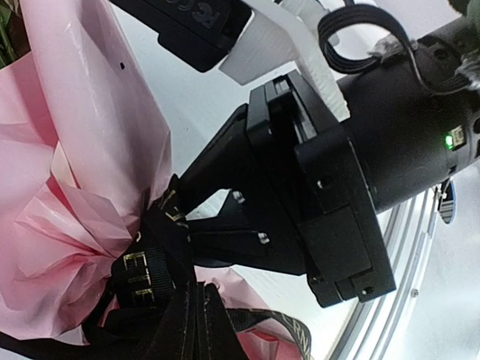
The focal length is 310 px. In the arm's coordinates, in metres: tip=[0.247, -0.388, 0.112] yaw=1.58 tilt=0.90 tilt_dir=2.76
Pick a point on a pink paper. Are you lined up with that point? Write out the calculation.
Pink paper: pixel (69, 170)
Where the gripper would land if lowered vertically: (128, 271)
Gap right in the image ≈ -0.045 m
Gap up in the image ≈ 0.045 m
Image right, in the arm's axes = (cos(yaw), sin(yaw)) = (cos(1.58), sin(1.58)) = (-0.009, 1.000)
Image up, in the arm's axes = (-sin(yaw), cos(yaw)) = (-1.000, -0.009)
Move = gap right * image right + gap up * image up = -0.045 * (-0.009, 1.000) + 0.045 * (-1.000, -0.009) = (-0.045, -0.045) m
Goal = tip + move = (0.247, -0.388) + (-0.045, -0.045) = (0.202, -0.433) m
Length of the move = sqrt((-0.045)^2 + (-0.045)^2) = 0.064 m
Lined up (within 0.02 m)? 0.064 >= 0.02, so no
